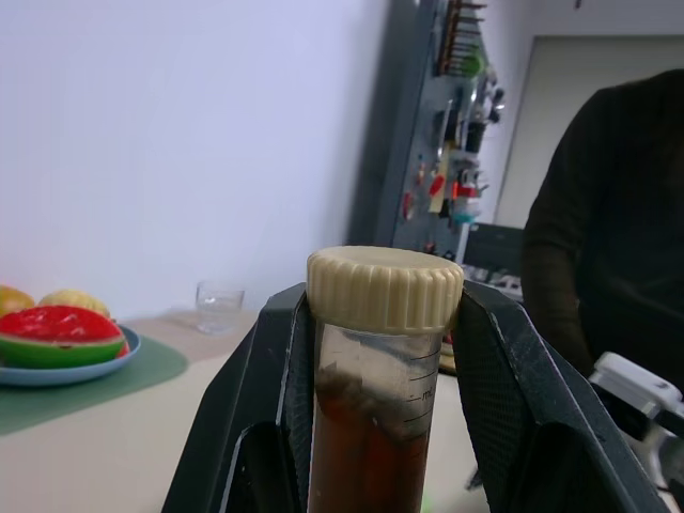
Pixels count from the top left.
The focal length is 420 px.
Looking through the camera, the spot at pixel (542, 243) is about 78.2 cm away.
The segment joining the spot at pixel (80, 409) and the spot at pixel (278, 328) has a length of 45.4 cm.
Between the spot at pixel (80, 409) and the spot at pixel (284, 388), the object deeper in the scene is the spot at pixel (80, 409).
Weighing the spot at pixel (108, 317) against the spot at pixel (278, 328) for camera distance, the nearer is the spot at pixel (278, 328).
